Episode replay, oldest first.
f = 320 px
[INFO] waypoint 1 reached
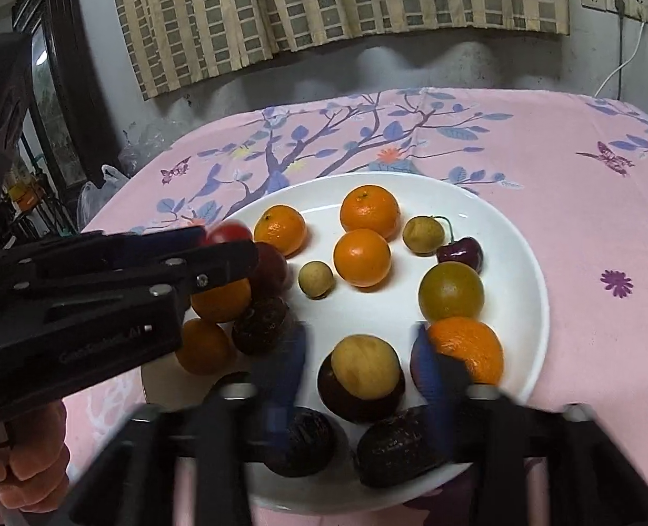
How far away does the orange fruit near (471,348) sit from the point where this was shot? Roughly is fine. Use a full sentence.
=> In camera coordinates, the orange fruit near (471,348) has a depth of 125 millimeters.
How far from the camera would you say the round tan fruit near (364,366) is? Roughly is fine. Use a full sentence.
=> In camera coordinates, the round tan fruit near (364,366) has a depth of 119 millimeters.
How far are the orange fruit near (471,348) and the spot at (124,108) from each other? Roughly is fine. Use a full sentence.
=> The segment joining the orange fruit near (471,348) and the spot at (124,108) has a length of 1643 millimeters.
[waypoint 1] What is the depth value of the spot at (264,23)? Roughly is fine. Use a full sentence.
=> Along the camera's viewing axis, the spot at (264,23) is 662 millimeters out.
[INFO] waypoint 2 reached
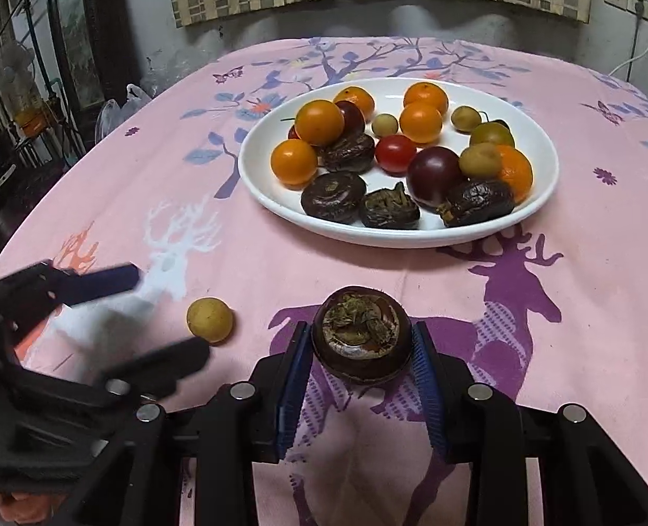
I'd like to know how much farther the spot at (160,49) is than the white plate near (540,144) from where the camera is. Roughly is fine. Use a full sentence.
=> Relative to the white plate near (540,144), the spot at (160,49) is further back by 929 millimeters.
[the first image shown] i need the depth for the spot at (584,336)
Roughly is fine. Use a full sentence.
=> Measured from the camera, the spot at (584,336) is 143 millimeters away.
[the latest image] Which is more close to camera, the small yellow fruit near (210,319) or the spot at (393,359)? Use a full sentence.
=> Of the small yellow fruit near (210,319) and the spot at (393,359), the lower depth value goes to the spot at (393,359).
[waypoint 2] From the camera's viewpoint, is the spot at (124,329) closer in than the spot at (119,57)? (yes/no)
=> yes
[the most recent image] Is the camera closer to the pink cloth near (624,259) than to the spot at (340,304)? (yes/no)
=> no
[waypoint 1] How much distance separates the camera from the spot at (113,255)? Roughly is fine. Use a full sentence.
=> Along the camera's viewing axis, the spot at (113,255) is 137 millimeters out.
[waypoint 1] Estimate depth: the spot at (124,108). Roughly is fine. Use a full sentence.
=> From where the picture was taken, the spot at (124,108) is about 1184 millimeters away.
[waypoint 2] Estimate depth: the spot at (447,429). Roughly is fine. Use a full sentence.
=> The distance from the camera to the spot at (447,429) is 67 millimeters.
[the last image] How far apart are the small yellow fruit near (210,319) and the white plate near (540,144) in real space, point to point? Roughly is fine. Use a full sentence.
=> A straight line from the small yellow fruit near (210,319) to the white plate near (540,144) would be 271 millimeters long.
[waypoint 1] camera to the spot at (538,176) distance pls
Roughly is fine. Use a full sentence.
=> The depth of the spot at (538,176) is 256 millimeters.
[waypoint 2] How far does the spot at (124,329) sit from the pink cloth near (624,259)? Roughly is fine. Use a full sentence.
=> The pink cloth near (624,259) and the spot at (124,329) are 354 millimeters apart.
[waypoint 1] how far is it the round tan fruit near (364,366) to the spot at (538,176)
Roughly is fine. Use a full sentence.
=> The distance of the round tan fruit near (364,366) from the spot at (538,176) is about 265 millimeters.
